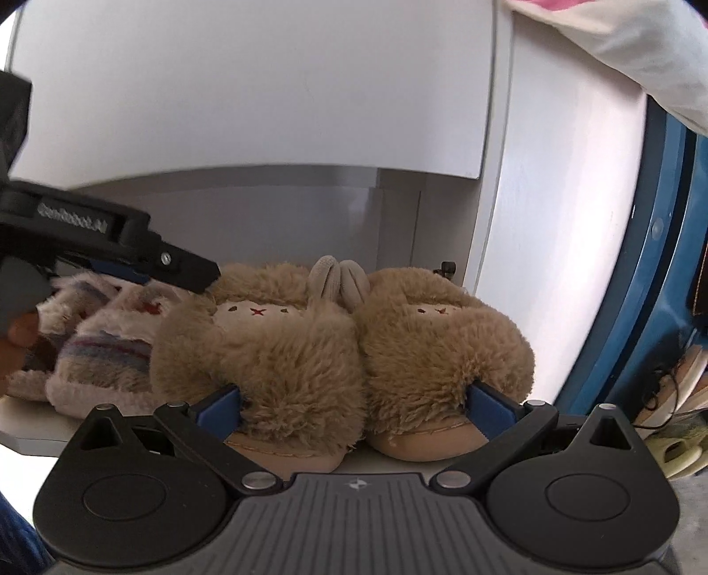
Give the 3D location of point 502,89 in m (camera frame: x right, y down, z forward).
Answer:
(0.113, -0.170, 0.201)

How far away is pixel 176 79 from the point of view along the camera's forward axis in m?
0.166

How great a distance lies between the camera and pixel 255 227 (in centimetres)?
39.5

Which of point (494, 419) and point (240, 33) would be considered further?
point (240, 33)

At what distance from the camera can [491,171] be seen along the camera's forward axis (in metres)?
0.237

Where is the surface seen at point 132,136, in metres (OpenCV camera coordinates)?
(-0.167, -0.126, 0.180)

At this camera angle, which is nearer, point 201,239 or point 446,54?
point 446,54

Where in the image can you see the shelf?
[27, 429]

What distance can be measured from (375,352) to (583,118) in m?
0.309

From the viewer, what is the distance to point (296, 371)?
131 mm

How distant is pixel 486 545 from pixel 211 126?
25.1cm

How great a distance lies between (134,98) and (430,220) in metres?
0.314

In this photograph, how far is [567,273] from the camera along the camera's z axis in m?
0.321

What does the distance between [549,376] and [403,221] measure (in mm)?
298

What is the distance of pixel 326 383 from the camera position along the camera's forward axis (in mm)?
134

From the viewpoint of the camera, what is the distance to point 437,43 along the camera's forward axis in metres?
0.172

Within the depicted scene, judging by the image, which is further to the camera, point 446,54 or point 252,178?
point 252,178

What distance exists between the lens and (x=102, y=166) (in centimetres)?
18.5
